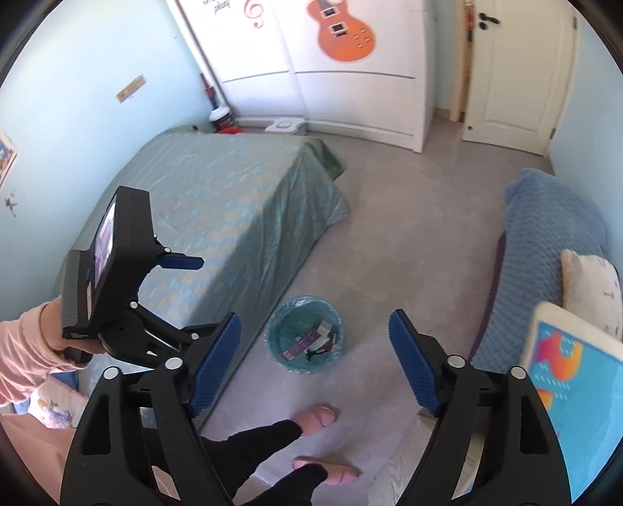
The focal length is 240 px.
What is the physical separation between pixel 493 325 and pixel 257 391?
3.044 ft

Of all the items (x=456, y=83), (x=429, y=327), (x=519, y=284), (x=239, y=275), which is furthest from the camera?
(x=456, y=83)

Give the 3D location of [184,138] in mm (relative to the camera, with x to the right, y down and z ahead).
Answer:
(-787, -700, 1171)

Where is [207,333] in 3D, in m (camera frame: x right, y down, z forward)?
(-0.099, 0.073, 0.196)

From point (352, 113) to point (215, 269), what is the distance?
128.4cm

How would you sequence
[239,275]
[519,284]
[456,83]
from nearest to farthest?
[519,284]
[239,275]
[456,83]

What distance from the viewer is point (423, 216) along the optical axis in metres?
1.099

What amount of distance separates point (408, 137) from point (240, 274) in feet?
4.096

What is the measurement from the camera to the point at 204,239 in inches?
27.52

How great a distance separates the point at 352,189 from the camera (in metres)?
1.267

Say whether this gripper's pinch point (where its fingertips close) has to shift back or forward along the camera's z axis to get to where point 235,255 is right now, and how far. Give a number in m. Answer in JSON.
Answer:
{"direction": "forward", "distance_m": 0.578}

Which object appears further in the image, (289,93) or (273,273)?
(289,93)

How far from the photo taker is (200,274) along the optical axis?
2.133 feet

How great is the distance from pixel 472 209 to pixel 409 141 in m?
0.574

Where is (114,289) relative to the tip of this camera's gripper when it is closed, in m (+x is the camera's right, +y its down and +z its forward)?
(-0.126, -0.014, -0.020)

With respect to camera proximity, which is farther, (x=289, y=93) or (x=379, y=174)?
(x=289, y=93)

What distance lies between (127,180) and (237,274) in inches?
47.51

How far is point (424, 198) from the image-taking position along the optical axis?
114.5 cm

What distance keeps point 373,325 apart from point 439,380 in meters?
0.899

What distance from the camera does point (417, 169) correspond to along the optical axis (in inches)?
49.15

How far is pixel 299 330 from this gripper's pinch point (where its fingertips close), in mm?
795

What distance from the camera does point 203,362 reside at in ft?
0.259

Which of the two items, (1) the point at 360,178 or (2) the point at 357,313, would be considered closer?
(2) the point at 357,313

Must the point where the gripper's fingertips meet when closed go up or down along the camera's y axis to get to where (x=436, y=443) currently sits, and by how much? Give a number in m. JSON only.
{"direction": "down", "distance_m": 0.017}

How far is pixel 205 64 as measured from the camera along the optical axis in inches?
52.52

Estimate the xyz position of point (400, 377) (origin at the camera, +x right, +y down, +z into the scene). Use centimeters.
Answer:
(33.0, 47.7, 79.2)

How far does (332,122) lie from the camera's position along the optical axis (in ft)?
4.882
